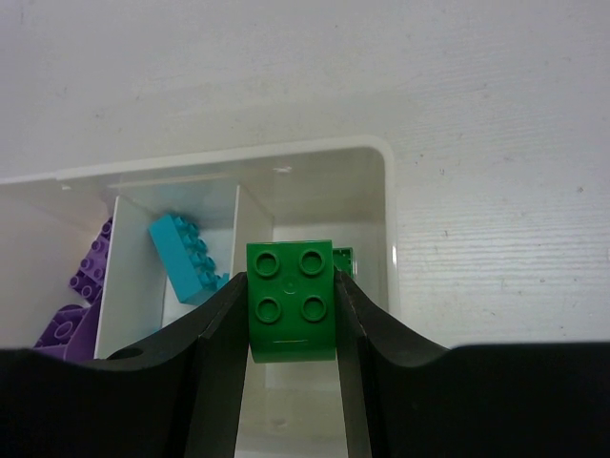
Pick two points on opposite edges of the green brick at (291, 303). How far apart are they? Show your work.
True span: about 4.2 cm
Edges: (289, 243), (293, 361)
Span in pixels = sqrt((293 - 289)^2 + (361 - 243)^2) = 118 px
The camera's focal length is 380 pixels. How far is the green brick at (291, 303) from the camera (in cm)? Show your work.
Depth = focal length * true span / span in pixels = 380 * 4.2 / 118 = 13.5 cm
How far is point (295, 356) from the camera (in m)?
0.131
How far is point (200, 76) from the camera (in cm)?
33.9
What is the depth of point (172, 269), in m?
0.253
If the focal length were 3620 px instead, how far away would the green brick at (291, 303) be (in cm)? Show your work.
Depth = focal length * true span / span in pixels = 3620 * 4.2 / 118 = 128.8 cm
